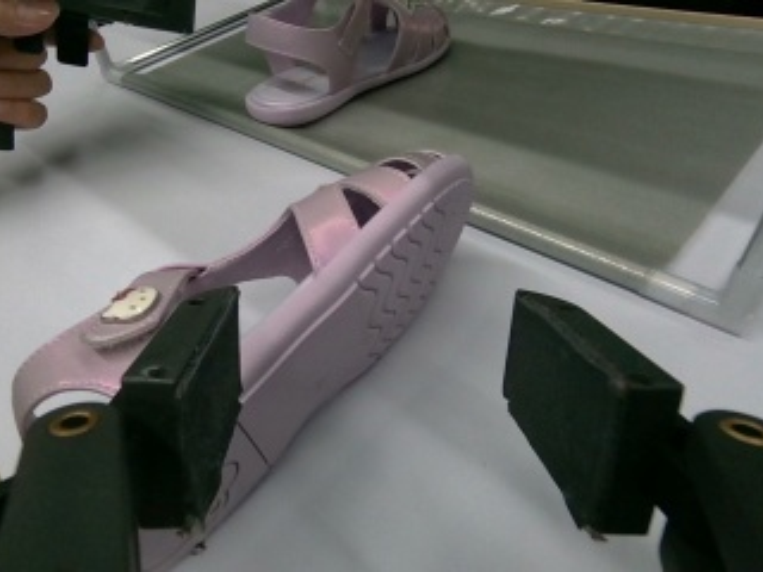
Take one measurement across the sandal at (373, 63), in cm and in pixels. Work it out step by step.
Actual size ≈ 11.5 cm
Edges: (270, 63), (432, 63)
Apparent size = 432 − 270 = 162 px
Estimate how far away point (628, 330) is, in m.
0.191
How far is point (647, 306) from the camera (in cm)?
19.7
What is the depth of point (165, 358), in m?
0.074
